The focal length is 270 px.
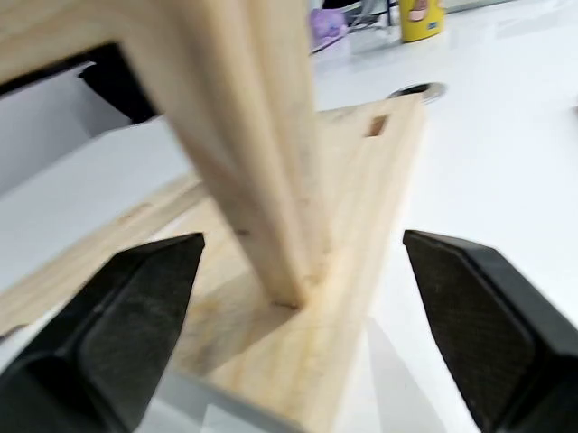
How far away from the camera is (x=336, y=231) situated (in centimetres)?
13.7

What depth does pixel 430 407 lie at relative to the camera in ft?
0.288

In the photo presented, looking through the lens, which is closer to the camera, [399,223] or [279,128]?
[279,128]

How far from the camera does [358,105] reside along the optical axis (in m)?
0.241

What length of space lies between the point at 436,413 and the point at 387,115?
0.193 m

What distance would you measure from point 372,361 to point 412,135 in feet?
0.491

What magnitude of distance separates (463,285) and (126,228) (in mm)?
251

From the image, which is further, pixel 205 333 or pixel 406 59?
pixel 406 59

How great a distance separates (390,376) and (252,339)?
0.053 m

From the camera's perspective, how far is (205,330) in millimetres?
117

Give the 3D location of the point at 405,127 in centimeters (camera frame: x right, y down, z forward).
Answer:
(7.8, -7.1, 19.0)

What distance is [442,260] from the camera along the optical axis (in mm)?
75

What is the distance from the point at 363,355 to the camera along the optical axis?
0.108m

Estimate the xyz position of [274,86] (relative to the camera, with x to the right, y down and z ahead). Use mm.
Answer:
(-4, -33, 62)

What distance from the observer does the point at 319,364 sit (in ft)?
0.300

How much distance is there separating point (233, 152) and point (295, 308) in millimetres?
71

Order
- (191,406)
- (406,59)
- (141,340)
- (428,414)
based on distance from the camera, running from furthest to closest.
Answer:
1. (406,59)
2. (191,406)
3. (428,414)
4. (141,340)

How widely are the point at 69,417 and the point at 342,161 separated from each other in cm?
17.2

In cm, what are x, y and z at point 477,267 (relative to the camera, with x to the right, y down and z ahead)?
(4.2, 0.9, 6.2)

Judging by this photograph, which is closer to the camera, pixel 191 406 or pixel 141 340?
pixel 141 340

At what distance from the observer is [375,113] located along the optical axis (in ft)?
0.719

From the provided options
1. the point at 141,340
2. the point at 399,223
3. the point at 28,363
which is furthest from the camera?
the point at 399,223

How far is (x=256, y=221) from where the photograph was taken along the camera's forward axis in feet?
0.252
